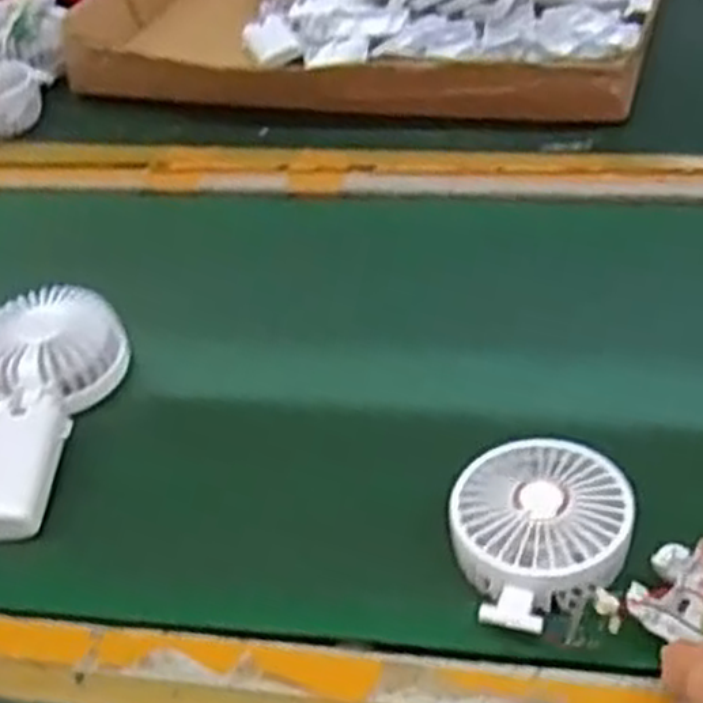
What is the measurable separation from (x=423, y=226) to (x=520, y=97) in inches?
7.03

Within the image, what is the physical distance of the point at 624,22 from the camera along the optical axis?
0.960 m

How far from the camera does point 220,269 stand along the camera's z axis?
85.8cm

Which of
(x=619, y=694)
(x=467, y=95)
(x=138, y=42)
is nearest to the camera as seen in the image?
(x=619, y=694)

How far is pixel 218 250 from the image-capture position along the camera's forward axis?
33.87 inches

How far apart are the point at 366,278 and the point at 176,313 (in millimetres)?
161

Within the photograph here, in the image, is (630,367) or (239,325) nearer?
(630,367)

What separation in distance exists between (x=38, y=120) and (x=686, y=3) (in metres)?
0.643

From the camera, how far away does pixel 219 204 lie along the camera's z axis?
86.4 cm

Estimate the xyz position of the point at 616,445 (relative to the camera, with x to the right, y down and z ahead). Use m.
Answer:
(0.163, 0.057, 0.645)

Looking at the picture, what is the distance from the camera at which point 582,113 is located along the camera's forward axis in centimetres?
90.5

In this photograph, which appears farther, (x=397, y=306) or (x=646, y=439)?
(x=397, y=306)

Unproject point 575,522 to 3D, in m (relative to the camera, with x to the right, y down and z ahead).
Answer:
(0.108, 0.082, 0.506)

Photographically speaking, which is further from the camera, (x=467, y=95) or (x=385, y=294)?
(x=467, y=95)

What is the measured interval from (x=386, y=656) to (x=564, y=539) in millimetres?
101

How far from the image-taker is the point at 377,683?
48.5 centimetres

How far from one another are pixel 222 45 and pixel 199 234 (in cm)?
37.2

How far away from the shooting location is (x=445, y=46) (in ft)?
3.244

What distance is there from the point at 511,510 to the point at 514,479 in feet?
0.063

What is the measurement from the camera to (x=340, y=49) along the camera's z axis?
1018 millimetres

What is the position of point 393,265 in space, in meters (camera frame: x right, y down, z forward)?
(0.032, -0.064, 0.812)

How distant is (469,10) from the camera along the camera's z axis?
3.341 feet

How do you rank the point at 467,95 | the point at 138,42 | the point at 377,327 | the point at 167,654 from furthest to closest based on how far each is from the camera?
the point at 138,42 > the point at 467,95 > the point at 377,327 > the point at 167,654
